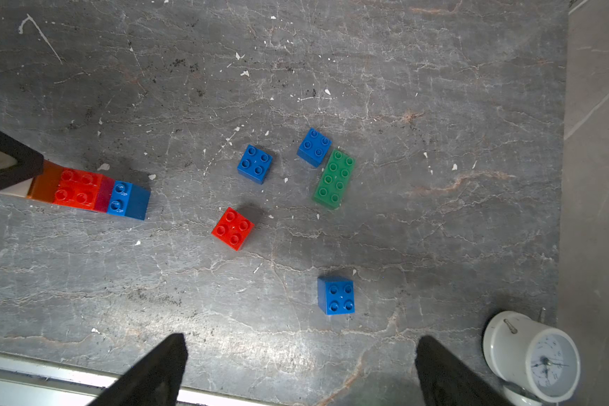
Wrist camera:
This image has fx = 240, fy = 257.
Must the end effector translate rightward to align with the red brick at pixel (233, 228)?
nope
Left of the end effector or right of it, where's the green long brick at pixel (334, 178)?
right
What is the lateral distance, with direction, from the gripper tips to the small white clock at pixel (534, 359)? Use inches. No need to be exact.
right by 10 inches
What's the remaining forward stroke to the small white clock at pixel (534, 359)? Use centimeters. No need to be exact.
11 centimeters
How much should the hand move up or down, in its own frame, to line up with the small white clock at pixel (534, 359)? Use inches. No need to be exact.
down by 7 inches
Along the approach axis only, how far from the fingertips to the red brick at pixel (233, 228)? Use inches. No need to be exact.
6 inches
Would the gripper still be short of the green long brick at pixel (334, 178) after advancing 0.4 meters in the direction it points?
nope
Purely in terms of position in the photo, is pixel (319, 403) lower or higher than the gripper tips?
lower
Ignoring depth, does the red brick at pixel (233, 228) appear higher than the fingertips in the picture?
yep
